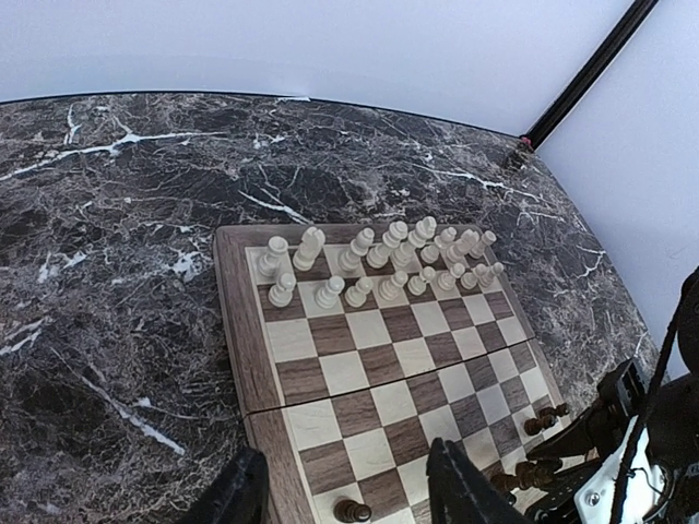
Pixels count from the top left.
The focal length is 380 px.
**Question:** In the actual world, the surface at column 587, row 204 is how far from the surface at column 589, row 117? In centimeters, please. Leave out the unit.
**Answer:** 19.4

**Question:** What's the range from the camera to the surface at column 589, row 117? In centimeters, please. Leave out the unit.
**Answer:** 64.9

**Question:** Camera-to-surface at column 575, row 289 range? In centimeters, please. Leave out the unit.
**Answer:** 47.4

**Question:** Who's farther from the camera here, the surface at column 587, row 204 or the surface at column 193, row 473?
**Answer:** surface at column 587, row 204

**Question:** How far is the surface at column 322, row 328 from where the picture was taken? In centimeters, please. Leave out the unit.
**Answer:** 26.4

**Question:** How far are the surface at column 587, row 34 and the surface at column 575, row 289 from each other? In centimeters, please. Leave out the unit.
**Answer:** 50.9

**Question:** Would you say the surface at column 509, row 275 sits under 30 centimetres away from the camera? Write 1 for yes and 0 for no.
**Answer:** 0

